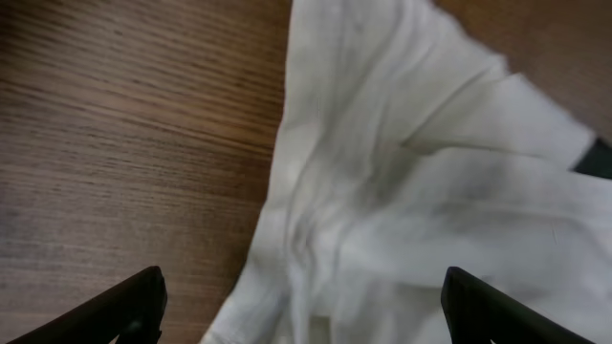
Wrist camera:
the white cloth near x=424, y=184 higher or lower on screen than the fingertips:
higher
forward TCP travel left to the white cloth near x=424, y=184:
5.6 centimeters
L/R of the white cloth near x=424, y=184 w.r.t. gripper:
right
